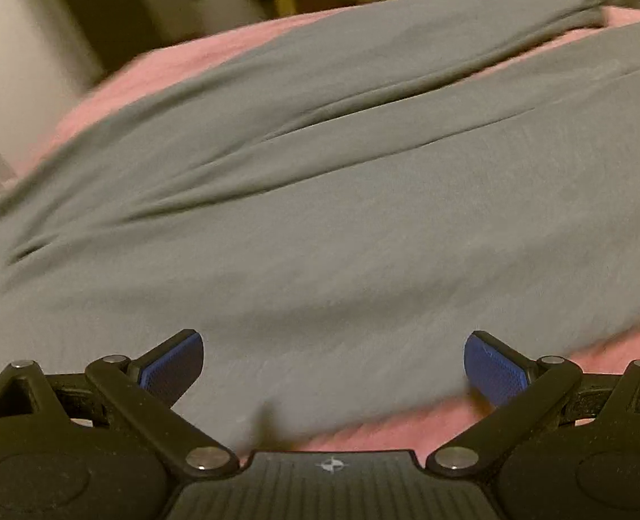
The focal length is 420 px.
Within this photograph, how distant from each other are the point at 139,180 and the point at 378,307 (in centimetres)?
27.9

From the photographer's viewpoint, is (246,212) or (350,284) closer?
(350,284)

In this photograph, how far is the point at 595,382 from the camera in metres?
0.08

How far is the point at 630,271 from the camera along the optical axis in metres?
0.18

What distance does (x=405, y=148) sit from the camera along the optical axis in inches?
11.32

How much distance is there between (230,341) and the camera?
23.9 centimetres

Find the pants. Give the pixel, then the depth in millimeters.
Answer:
(327, 204), 279 millimeters

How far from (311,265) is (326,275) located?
14 millimetres

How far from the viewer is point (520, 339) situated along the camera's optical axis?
184 millimetres

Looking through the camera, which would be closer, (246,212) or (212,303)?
(212,303)

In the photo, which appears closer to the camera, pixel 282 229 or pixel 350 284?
pixel 350 284

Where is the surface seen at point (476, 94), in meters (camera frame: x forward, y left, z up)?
(0.297, -0.123, 0.130)

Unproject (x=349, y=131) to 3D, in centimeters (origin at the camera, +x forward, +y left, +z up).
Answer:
(31.5, -2.3, 9.9)

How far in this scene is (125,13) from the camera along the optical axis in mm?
2264

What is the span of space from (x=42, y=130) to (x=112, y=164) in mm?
1185

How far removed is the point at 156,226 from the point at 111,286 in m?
0.06

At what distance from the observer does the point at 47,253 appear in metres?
0.36

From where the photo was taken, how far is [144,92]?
1.765 feet
